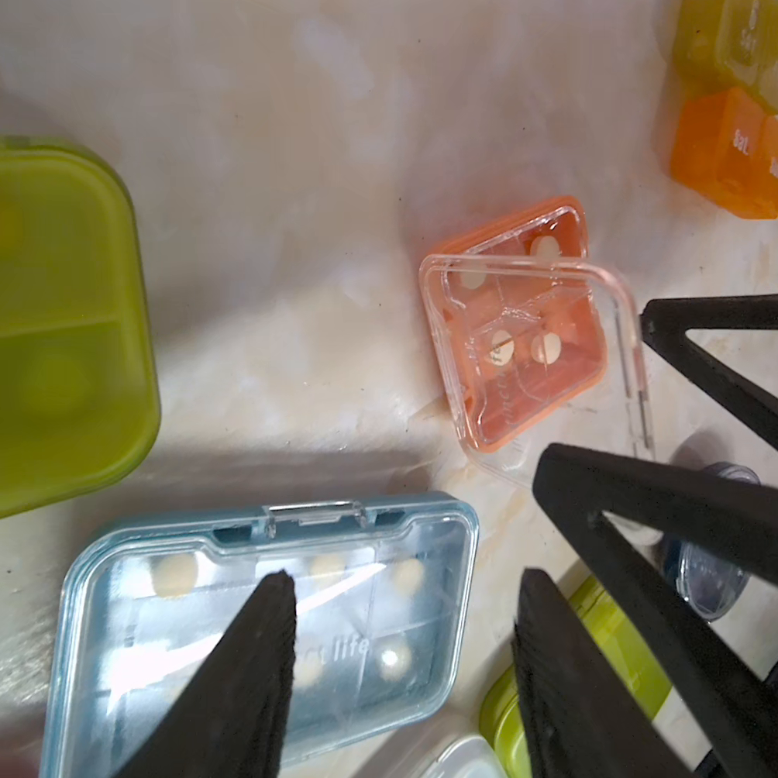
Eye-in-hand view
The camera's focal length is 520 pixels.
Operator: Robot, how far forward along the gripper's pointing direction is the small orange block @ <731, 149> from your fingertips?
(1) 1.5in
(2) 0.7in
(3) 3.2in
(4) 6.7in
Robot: 4
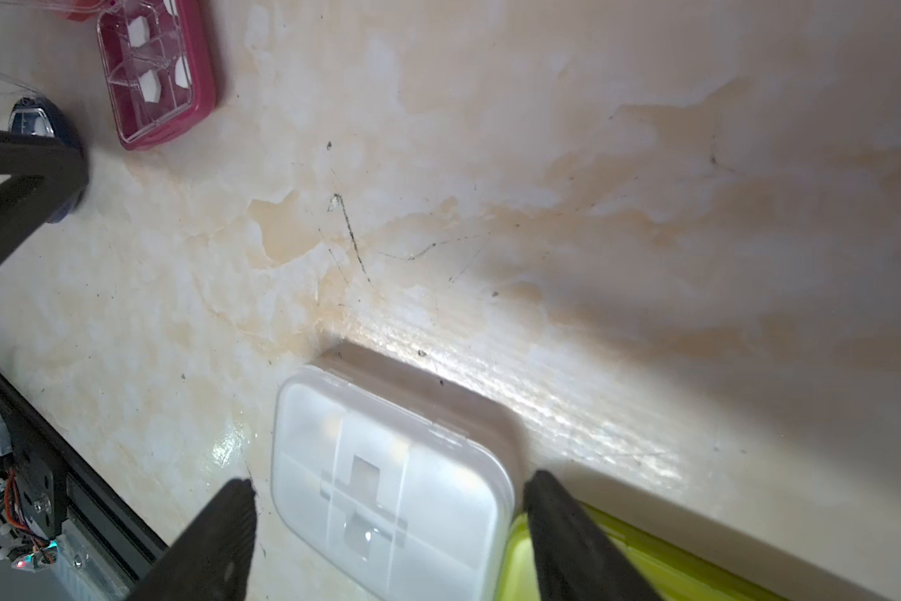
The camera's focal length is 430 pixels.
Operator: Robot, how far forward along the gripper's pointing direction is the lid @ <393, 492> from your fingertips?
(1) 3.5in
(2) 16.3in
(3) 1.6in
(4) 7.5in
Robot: 3
